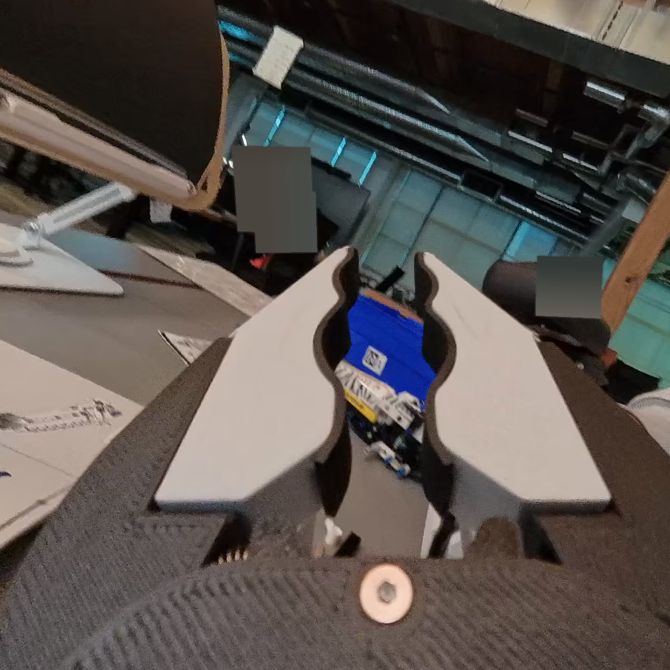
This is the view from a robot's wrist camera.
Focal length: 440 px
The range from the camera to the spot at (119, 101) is 39.5 cm.
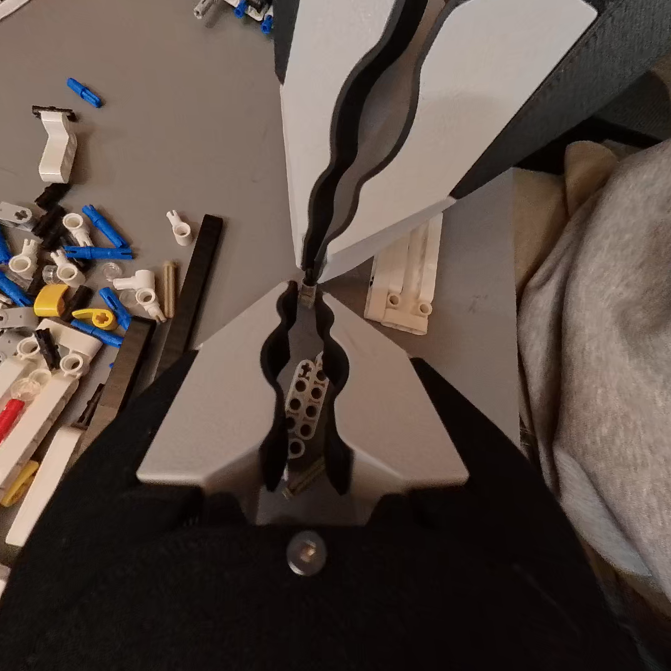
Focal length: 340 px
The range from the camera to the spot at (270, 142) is 17.6 cm.
